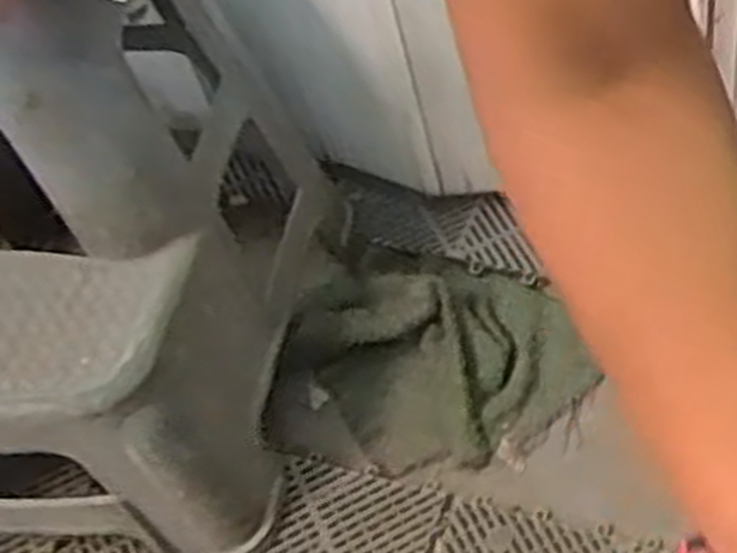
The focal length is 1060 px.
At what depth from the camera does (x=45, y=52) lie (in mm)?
960

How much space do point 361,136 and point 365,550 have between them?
1.761 ft

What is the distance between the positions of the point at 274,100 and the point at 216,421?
15.39 inches

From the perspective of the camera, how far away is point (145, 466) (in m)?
1.06

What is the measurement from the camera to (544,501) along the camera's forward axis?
1187mm

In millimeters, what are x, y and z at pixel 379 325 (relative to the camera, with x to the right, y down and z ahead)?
(19, 59, 1313)

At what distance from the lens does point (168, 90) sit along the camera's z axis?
4.418 ft

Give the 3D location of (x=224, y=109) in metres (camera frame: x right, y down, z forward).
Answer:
(-0.140, -0.174, 1.173)

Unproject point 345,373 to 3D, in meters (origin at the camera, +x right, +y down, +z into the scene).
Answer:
(-0.022, 0.122, 1.384)

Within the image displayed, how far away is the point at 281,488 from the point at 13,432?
0.30 m

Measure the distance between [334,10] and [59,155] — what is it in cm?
33.5

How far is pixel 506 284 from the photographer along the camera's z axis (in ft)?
4.57

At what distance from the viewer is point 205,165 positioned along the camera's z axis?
1.12m

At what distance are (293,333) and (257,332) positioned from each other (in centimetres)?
8.4

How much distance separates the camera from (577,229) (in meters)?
0.35

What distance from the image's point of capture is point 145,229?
3.490 feet

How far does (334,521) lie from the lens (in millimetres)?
1229

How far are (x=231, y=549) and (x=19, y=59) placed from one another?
539 mm
